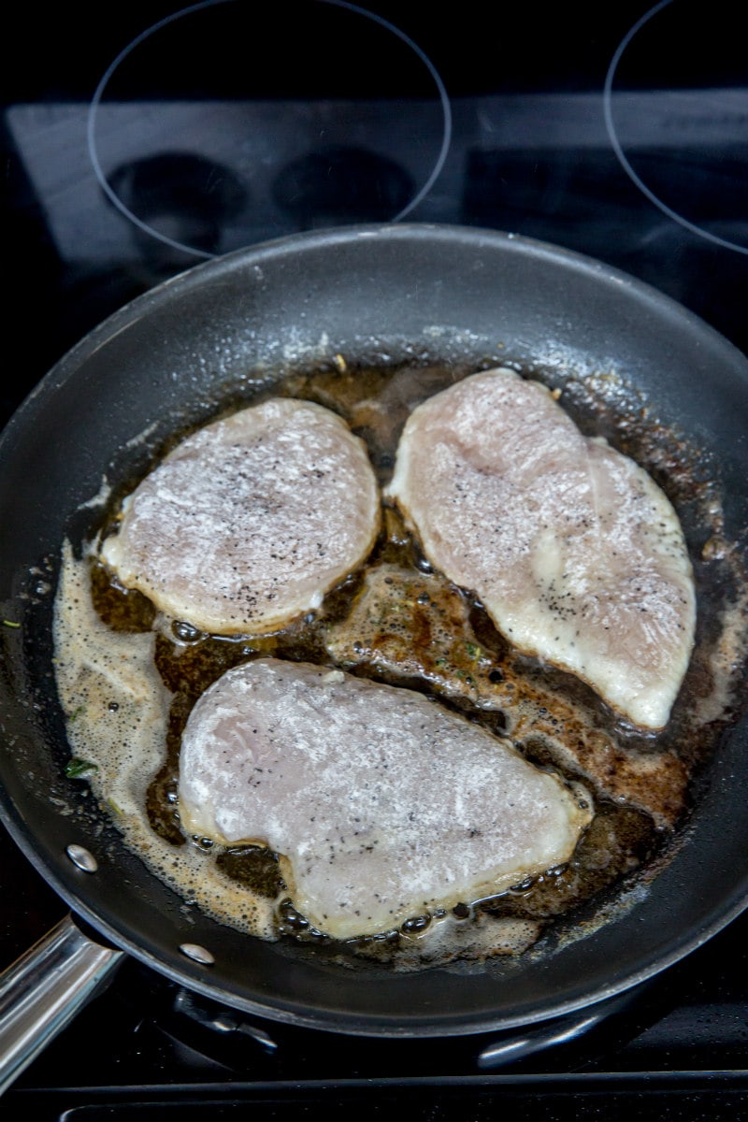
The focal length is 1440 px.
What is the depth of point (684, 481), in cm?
61.1
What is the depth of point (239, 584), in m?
0.580
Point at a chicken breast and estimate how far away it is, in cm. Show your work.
Pixel: (366, 793)
Edge pixels: (181, 742), (568, 854)
Span in pixels = √((568 - 181)² + (854 - 742)²) = 403 px
Actual span ≈ 15.0 cm
Depth = focal length · actual span / span in pixels = 1440 · 15.0 / 403 = 53.6 cm
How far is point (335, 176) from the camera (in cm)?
69.9
